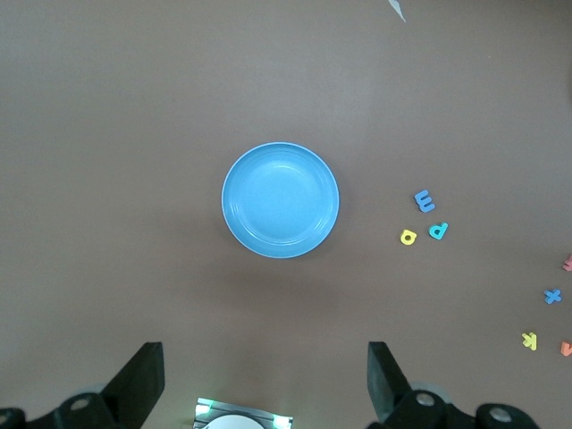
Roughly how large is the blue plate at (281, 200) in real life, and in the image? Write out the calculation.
Physical span ≈ 19.9 cm
Edge pixels: (221, 200), (339, 200)
Span in the image = 339 − 221 = 118 px
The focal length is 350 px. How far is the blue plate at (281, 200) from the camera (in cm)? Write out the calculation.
Distance = focal length × physical span / span in the image = 350 × 19.9 / 118 = 59.0 cm
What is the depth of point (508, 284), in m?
0.63
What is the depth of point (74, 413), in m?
0.10
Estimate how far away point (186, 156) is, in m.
0.59
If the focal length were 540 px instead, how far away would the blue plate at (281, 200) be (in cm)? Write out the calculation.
Distance = focal length × physical span / span in the image = 540 × 19.9 / 118 = 91.1 cm
